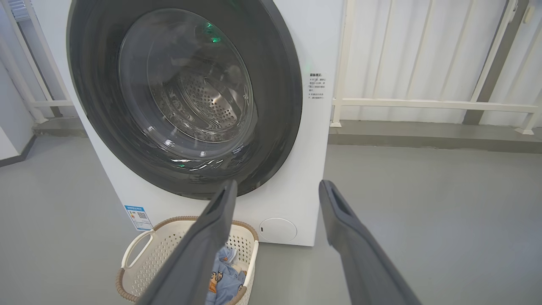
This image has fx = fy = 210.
Operator: I'd like to know the distance between the small printed notice seen at [316, 87] and the pale ribbed wall seen at [402, 51]. Report lengths in centimeters. Answer in a sentence.
Robot: They're about 101.1 cm apart.
Operator: I'd like to know the distance between the spot at pixel [254, 140] and the perforated steel drum seen at [203, 101]. Report lengths in centimeters. Answer in a sentence.
Robot: They're about 15.6 cm apart.
Operator: I'd like to know the distance between the spot at pixel [354, 25] and the spot at pixel [383, 180]. Report lengths in centimeters. Answer in a sentence.
Robot: They're about 78.4 cm apart.
Operator: I'd like to know the distance between the spot at pixel [382, 167] and the spot at pixel [87, 265]. Report lengths in centimeters. Answer in a sentence.
Robot: They're about 116.1 cm apart.
Operator: I'd like to know the distance between the spot at pixel [344, 188] and the spot at pixel [207, 19]. Report lengths in centimeters. Answer in a sentence.
Robot: They're about 75.3 cm apart.
